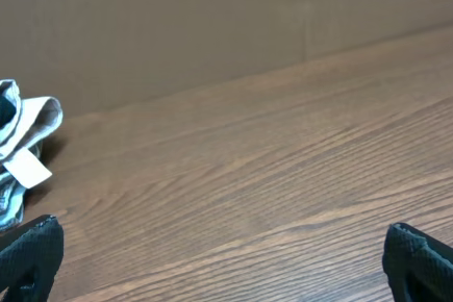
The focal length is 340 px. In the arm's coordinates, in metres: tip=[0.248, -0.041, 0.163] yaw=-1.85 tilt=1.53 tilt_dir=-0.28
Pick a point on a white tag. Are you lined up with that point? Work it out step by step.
White tag: at (24, 167)
Spot straight below the gripper: below the image
Offset right in the image ≈ -0.255 m
Offset up in the image ≈ 0.251 m
Image right, in the arm's axes = (cos(yaw), sin(yaw)) = (cos(-1.85), sin(-1.85)) = (-0.276, -0.961)
Image up, in the arm's axes = (-sin(yaw), cos(yaw)) = (0.961, -0.276)
Move = offset right * image right + offset up * image up = -0.255 * (-0.276, -0.961) + 0.251 * (0.961, -0.276) = (0.312, 0.176) m
Goal = tip + move = (0.248, -0.041) + (0.312, 0.176) = (0.560, 0.135) m
Distance to move = sqrt(0.312^2 + 0.176^2) = 0.358 m
Lined up (within 0.02 m)? 0.358 >= 0.02, so no
